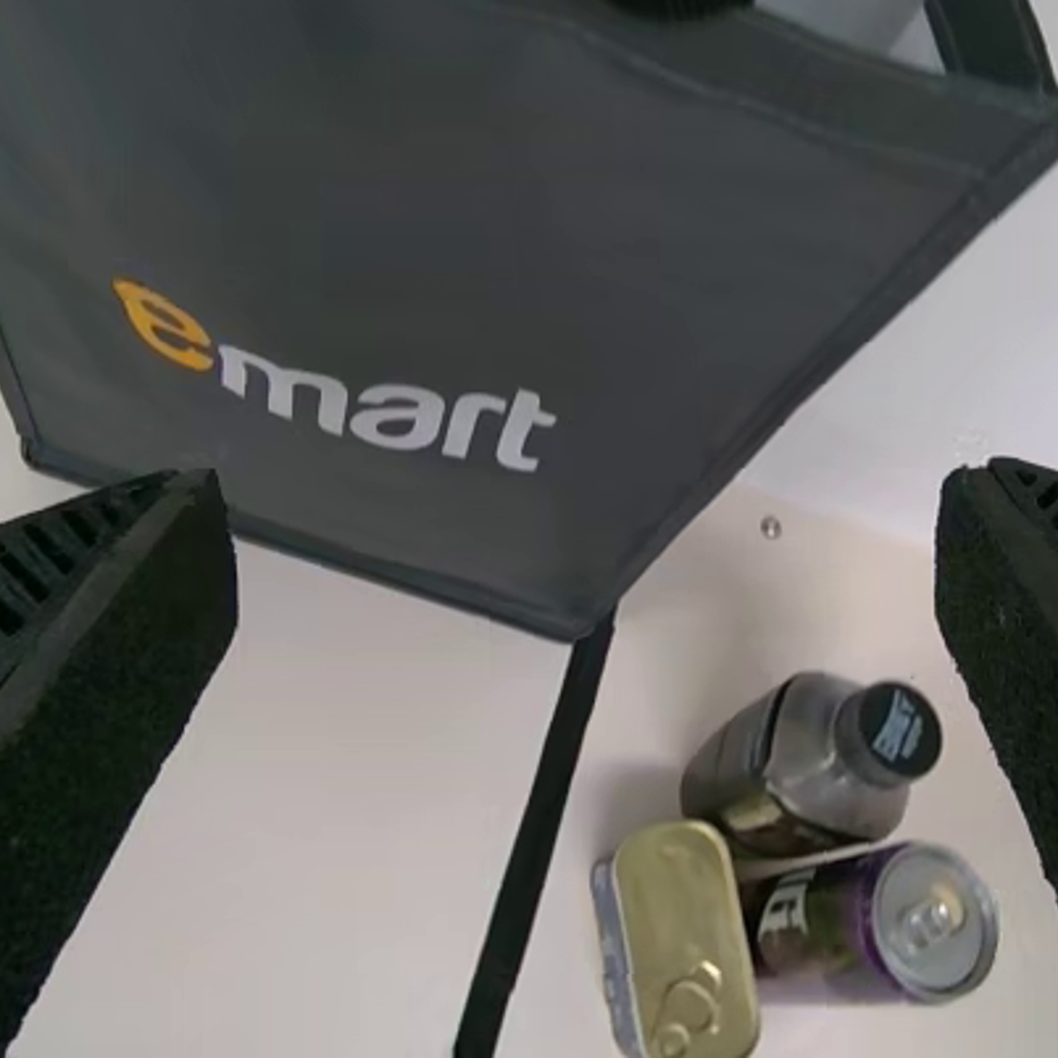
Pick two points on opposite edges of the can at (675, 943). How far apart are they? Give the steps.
True size ≈ 6.2 cm
Edges: (604, 954), (742, 934)
Apparent size = √((742 - 604)² + (954 - 934)²) = 139 px
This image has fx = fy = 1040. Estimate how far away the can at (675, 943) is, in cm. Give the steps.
Distance = focal length × true size / apparent size = 1040 × 6.2 / 139 = 46.4 cm
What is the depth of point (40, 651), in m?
0.08
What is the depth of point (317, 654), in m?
0.50
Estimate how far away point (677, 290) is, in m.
0.29
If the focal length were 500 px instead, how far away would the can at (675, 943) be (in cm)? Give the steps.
Distance = focal length × true size / apparent size = 500 × 6.2 / 139 = 22.3 cm
